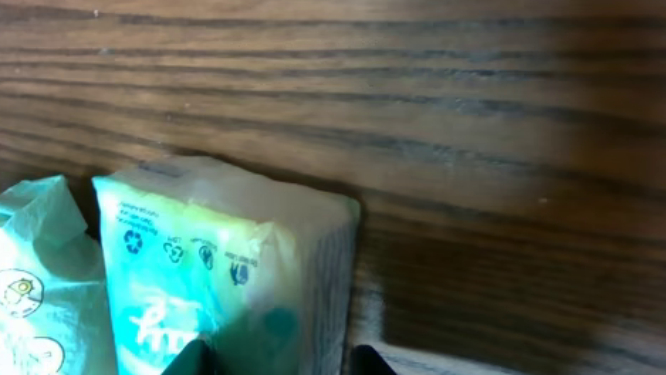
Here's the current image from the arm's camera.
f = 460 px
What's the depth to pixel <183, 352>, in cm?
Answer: Roughly 8.3 centimetres
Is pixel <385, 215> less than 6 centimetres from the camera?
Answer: No
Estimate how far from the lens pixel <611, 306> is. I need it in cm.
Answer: Roughly 8.4 centimetres
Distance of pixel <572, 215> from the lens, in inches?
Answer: Roughly 3.2 inches
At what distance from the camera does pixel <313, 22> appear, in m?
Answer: Roughly 0.090 metres
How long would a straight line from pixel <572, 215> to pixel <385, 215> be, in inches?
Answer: Roughly 1.3 inches
